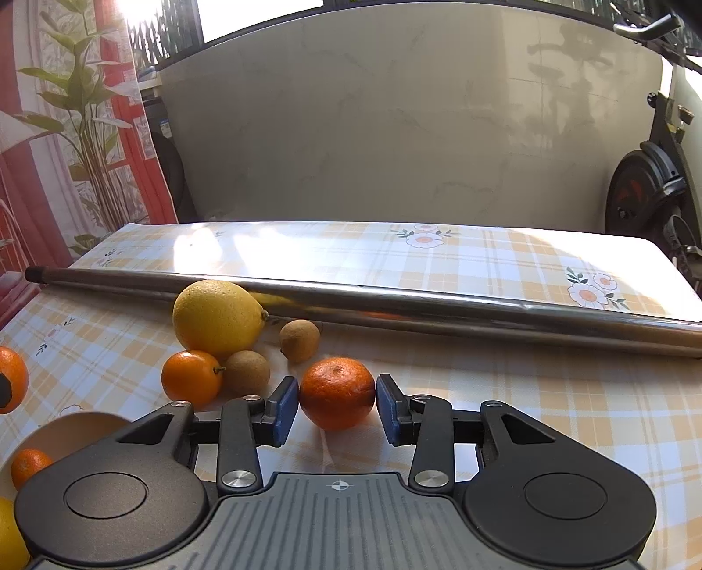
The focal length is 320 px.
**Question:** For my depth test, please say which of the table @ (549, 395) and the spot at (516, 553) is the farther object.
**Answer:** table @ (549, 395)

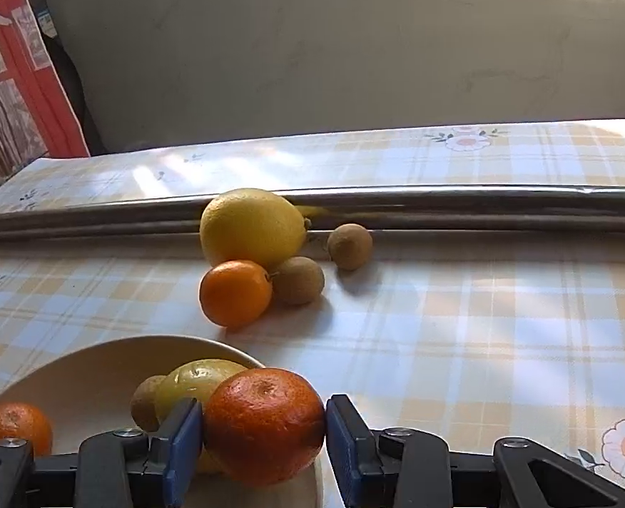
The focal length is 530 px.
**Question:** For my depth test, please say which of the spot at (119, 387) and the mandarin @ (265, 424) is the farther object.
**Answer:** spot at (119, 387)

